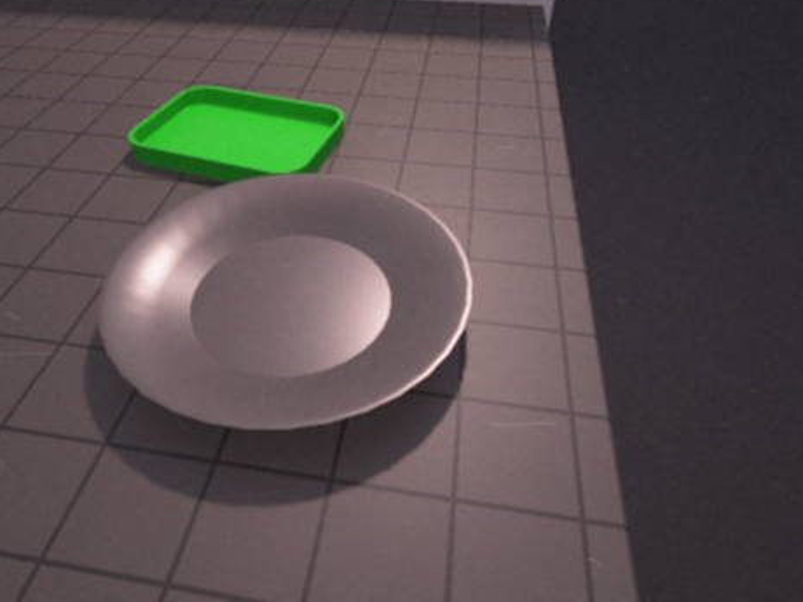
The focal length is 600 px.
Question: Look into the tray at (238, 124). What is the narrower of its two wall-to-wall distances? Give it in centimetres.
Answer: 9.3

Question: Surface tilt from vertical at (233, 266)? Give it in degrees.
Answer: 90

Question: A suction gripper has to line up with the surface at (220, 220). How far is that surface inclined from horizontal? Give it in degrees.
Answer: 27

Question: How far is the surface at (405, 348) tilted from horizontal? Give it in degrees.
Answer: 27

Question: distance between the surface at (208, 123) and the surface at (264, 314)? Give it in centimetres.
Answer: 21.7

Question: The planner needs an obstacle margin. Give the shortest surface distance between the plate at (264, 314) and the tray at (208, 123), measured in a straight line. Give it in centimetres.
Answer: 1.5

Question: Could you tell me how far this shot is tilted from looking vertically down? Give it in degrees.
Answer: 45

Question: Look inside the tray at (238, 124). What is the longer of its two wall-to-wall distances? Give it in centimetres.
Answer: 13.2

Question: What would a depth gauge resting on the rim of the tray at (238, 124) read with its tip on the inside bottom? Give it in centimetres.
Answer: 1.1

